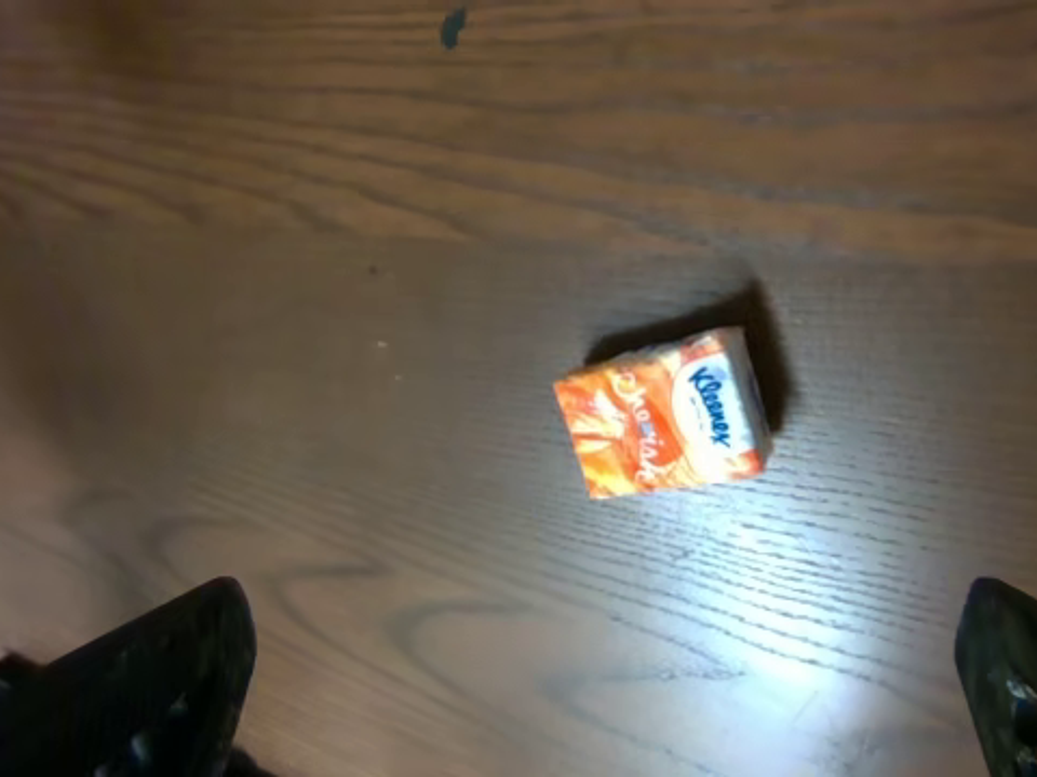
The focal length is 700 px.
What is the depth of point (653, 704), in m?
0.332
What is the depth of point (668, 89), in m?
0.251
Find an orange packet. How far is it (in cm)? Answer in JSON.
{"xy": [657, 406], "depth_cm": 25.4}
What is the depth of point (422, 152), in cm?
30.0
